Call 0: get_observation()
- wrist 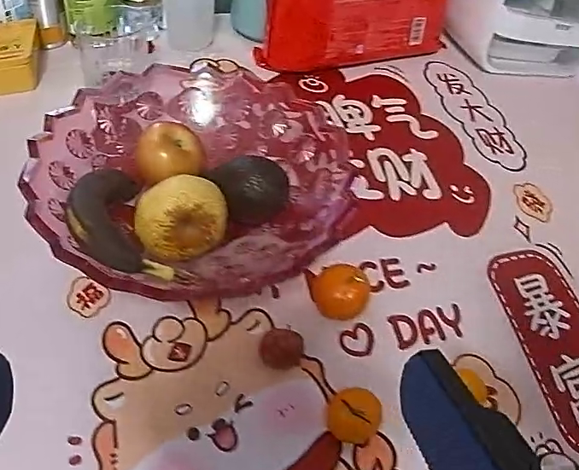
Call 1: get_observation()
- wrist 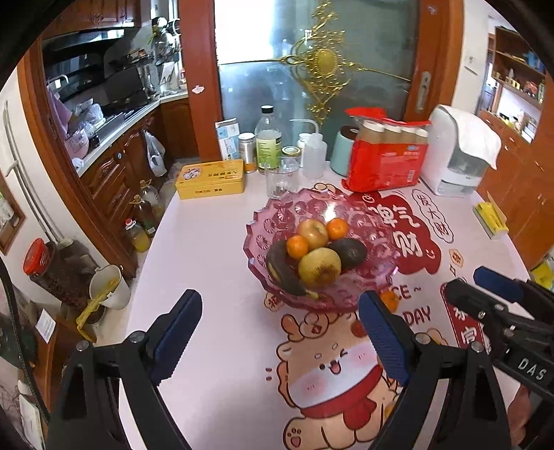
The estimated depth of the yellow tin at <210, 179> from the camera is 53 cm.
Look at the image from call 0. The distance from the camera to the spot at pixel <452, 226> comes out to 51 cm.
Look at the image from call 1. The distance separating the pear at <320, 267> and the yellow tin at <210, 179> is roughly 36 cm.
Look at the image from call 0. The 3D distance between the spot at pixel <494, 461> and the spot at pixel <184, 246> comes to 33 cm.
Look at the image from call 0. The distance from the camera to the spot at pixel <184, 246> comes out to 39 cm.
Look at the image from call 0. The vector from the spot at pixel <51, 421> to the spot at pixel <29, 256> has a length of 15 cm.
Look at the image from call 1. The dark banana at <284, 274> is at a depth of 32 cm.
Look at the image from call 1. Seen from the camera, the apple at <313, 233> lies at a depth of 39 cm.
